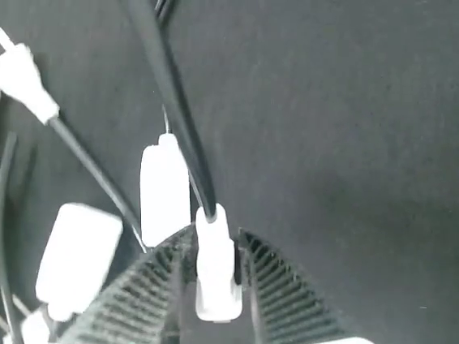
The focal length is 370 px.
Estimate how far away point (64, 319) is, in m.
0.19
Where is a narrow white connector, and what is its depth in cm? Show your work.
Location: (214, 277)
Opposite edges: (196, 263), (234, 263)
Apparent size = 234 - 196 = 38 px
True size ≈ 1.2 cm
Distance = focal length × true size / apparent size = 370 × 1.2 / 38 = 11.7 cm
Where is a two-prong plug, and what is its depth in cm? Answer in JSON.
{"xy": [20, 77], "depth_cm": 19.9}
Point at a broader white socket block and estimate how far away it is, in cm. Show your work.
Location: (77, 258)
Opposite edges: (55, 320), (95, 208)
Apparent size = √((95 - 55)² + (320 - 208)²) = 119 px
True size ≈ 6.1 cm
Distance = focal length × true size / apparent size = 370 × 6.1 / 119 = 19.0 cm
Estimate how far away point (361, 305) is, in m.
0.20
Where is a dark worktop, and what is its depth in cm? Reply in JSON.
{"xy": [375, 146], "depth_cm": 20.6}
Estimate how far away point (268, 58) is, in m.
0.21
